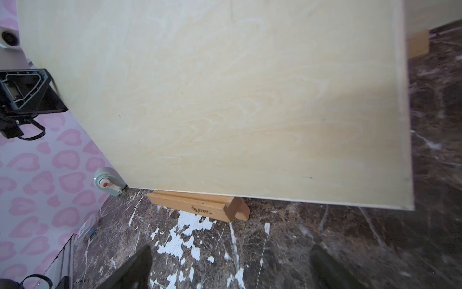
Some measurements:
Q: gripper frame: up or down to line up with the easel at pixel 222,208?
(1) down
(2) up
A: 1
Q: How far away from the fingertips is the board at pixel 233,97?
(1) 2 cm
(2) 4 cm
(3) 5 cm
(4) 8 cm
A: 4
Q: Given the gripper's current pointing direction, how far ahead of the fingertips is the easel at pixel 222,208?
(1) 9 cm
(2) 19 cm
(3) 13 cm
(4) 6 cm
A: 4
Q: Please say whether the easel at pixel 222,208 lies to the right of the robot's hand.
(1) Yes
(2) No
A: 2
